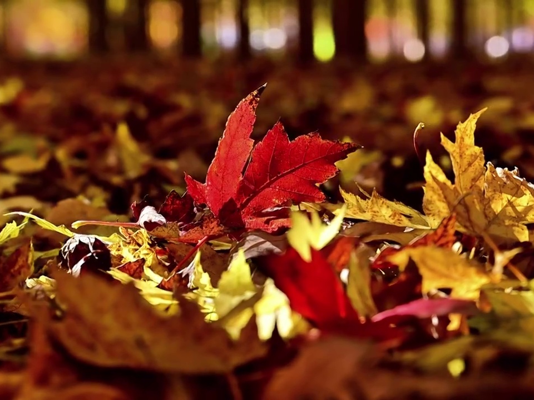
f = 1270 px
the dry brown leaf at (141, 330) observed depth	17.8 inches
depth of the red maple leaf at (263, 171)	23.1 inches
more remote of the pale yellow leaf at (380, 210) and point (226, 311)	the pale yellow leaf at (380, 210)
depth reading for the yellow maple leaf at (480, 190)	22.1 inches
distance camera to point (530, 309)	18.8 inches
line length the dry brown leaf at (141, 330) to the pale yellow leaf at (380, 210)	6.4 inches
